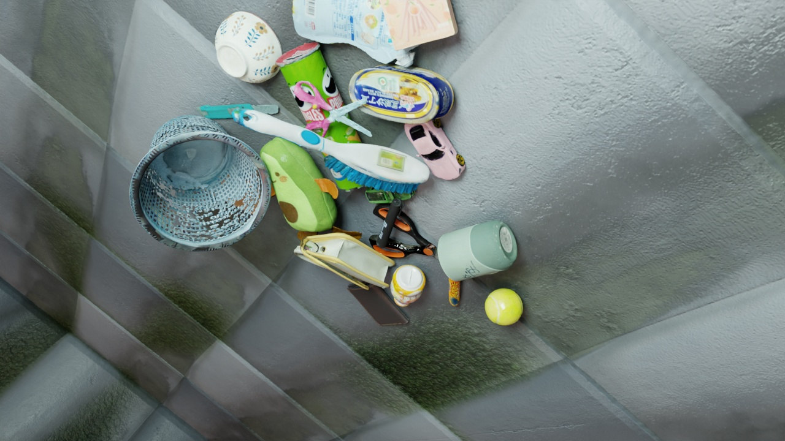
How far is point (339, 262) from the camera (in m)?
1.058
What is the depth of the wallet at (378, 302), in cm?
121.1
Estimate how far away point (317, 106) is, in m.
0.861
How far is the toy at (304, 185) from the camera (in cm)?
102.8
